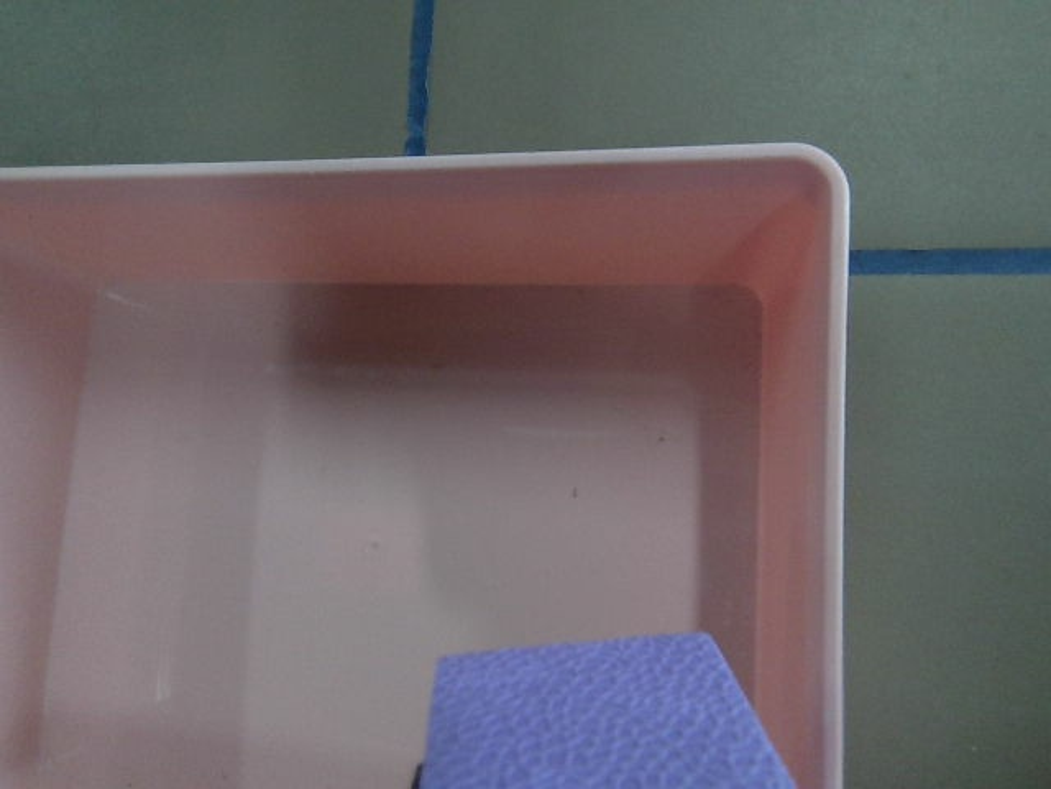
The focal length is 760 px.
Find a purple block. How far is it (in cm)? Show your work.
Pixel: (641, 714)
Edge pixels: (432, 711), (752, 711)
Apparent span = 752 − 432 = 320 px
Actual span ≈ 5.2 cm
Distance = focal length × actual span ÷ apparent span = 760 × 5.2 ÷ 320 = 12.3 cm
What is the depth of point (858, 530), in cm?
28.2
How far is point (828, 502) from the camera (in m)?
0.188
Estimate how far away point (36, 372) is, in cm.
33.2
